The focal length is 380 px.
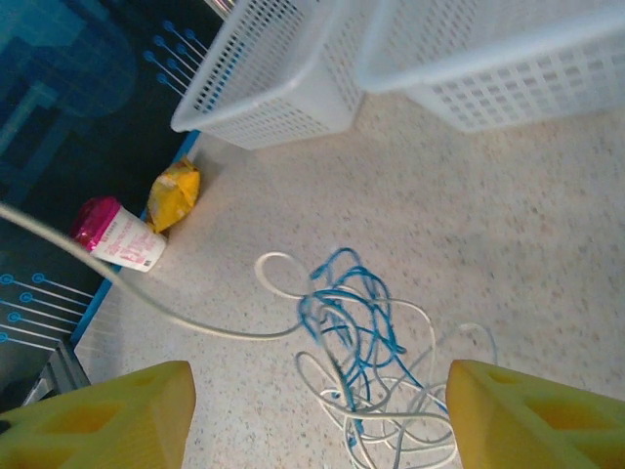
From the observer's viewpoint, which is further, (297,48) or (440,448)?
(297,48)

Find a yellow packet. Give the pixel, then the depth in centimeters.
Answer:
(175,195), 56.3 centimeters

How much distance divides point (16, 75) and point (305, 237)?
561 millimetres

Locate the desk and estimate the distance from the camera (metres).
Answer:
(547, 244), 0.236 metres

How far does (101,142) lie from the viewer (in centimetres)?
68.2

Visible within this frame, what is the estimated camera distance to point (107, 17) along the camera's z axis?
65.8cm

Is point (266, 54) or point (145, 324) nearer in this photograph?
point (145, 324)

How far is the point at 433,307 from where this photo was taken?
0.27 meters

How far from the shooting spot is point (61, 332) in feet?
2.26

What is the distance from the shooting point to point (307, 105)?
0.37m

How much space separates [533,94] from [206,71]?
0.42 m

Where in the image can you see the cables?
[355, 343]

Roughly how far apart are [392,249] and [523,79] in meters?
0.15

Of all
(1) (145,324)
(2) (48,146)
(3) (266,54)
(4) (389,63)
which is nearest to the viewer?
(4) (389,63)

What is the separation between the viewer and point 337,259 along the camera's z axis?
1.132ft

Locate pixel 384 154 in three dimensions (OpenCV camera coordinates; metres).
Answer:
(0.068, -0.080, 0.368)

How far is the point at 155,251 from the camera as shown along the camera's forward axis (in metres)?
0.57

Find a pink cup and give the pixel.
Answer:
(118, 240)

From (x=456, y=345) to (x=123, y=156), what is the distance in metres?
0.68

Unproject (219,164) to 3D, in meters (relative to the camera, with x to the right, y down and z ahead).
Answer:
(-0.148, -0.116, 0.599)

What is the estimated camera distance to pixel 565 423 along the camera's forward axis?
0.233 feet
